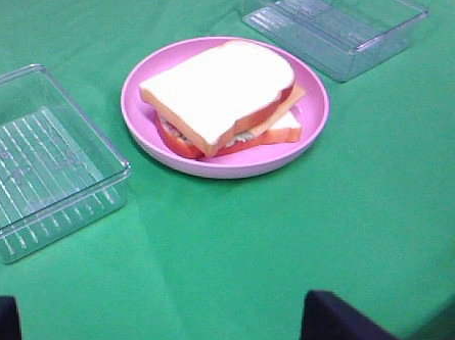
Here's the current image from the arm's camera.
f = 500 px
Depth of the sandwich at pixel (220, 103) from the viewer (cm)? 48.2 centimeters or so.
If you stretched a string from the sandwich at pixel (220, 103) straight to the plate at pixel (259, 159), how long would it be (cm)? Roughly 6.6 centimeters.
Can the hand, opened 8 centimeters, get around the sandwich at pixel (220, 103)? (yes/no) no
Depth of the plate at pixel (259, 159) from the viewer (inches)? I'd say 19.3 inches.
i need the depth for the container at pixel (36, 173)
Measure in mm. The depth is 495 millimeters.
